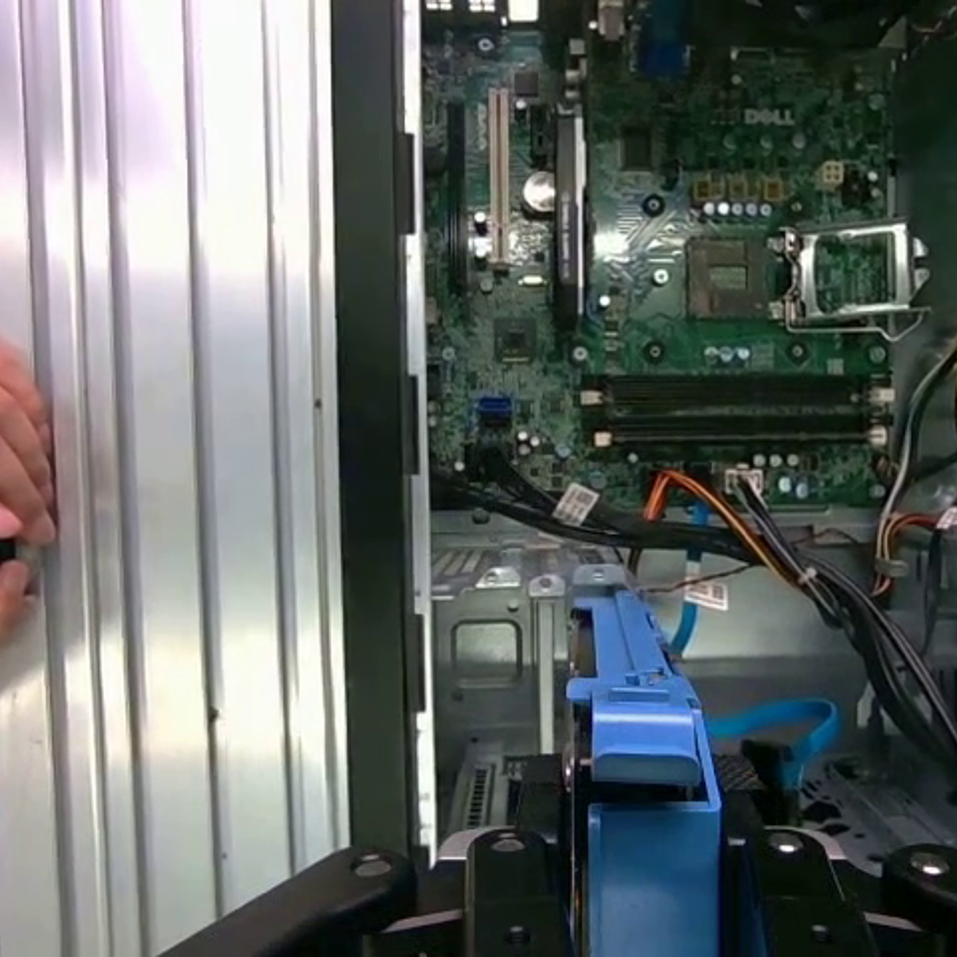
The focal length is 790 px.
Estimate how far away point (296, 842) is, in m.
0.42
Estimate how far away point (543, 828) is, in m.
0.12
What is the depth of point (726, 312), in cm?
41.0
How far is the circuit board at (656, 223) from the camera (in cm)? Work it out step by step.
True span: about 20.0 cm
Endpoints: (655, 466), (657, 79)
Apparent span = sqrt((657 - 655)^2 + (466 - 79)^2) = 387 px
Distance from the camera = focal length * true span / apparent span = 790 * 20.0 / 387 = 40.8 cm
